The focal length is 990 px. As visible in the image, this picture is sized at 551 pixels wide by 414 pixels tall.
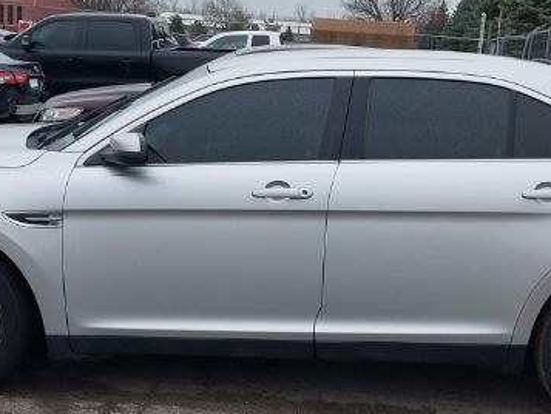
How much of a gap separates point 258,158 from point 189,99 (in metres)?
0.43

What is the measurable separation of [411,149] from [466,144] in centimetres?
25

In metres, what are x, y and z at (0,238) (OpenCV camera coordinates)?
(-1.24, 0.14, 4.49)

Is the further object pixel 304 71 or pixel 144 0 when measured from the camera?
pixel 144 0

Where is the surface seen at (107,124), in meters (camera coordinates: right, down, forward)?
(-0.80, -0.39, 4.71)

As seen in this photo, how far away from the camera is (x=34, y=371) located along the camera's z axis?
16.7ft

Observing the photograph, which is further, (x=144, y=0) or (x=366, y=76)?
(x=144, y=0)

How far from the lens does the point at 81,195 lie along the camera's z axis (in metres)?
4.49

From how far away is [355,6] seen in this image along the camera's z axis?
70.5m

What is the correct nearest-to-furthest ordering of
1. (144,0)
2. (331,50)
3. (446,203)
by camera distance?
(446,203), (331,50), (144,0)

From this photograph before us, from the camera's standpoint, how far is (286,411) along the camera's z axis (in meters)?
4.64

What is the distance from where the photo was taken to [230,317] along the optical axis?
4.52 m

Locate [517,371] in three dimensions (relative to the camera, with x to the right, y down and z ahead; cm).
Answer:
(116, 78, 469)

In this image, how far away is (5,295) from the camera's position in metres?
4.54

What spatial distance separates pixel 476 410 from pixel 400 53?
5.80 ft

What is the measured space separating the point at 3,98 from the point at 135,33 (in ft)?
10.1

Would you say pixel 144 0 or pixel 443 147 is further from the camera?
pixel 144 0

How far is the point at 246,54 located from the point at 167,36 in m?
13.9

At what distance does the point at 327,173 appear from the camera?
444 centimetres

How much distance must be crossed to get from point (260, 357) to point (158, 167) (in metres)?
1.06

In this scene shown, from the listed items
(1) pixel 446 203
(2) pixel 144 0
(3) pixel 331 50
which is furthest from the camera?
(2) pixel 144 0

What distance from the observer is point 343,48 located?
522 centimetres

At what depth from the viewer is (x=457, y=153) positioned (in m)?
4.49
